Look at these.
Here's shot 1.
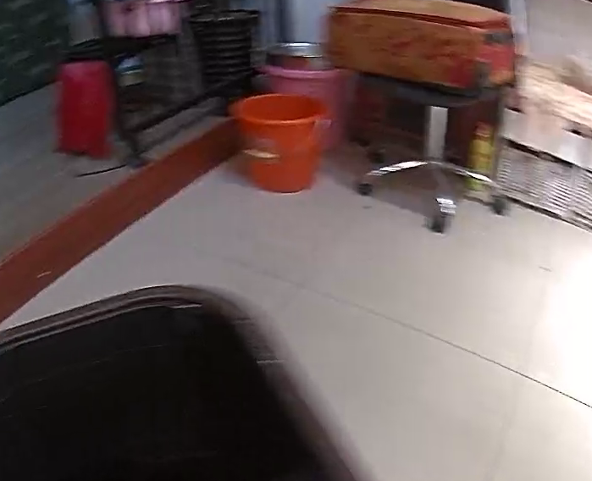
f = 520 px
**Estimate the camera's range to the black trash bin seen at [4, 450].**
281 millimetres.

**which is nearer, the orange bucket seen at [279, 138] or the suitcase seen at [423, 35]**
The suitcase.

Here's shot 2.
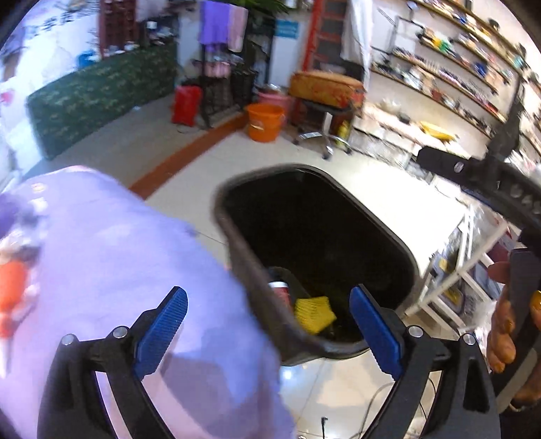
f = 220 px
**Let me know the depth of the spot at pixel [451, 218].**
1303 millimetres.

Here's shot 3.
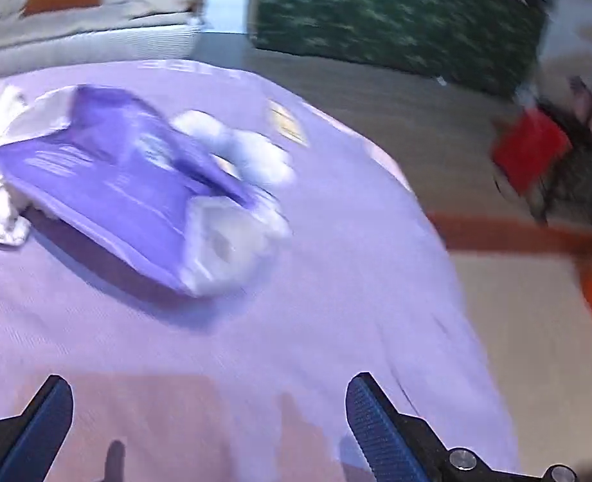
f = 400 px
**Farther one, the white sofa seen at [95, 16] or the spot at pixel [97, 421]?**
The white sofa seen at [95, 16].

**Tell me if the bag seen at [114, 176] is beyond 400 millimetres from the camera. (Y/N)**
N.

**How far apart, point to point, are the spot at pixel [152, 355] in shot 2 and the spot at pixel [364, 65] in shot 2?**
1900 millimetres.

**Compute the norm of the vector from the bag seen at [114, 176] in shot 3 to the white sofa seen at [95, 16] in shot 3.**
1336 millimetres.

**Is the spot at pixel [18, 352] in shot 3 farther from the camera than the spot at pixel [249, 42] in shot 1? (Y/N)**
N.

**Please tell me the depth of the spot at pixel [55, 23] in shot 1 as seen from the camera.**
2425 millimetres.

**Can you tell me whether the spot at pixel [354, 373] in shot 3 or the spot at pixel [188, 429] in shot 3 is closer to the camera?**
The spot at pixel [188, 429] in shot 3.

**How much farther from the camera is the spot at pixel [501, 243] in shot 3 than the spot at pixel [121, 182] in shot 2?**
299 millimetres.

